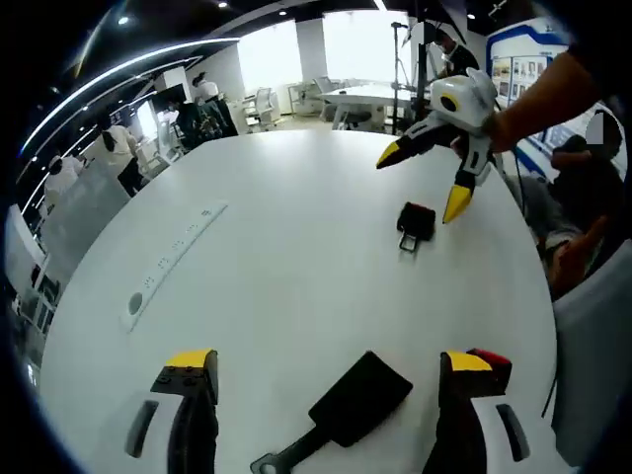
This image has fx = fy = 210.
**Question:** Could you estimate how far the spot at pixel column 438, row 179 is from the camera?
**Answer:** about 0.361 metres

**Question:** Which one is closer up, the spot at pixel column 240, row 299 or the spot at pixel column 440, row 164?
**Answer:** the spot at pixel column 240, row 299

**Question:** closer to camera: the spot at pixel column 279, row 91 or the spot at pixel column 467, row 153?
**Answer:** the spot at pixel column 467, row 153

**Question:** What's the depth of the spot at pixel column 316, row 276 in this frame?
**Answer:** about 0.240 metres

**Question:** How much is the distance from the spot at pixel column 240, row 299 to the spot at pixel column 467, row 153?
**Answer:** about 0.316 metres

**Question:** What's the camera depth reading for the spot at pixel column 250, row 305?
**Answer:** about 0.221 metres

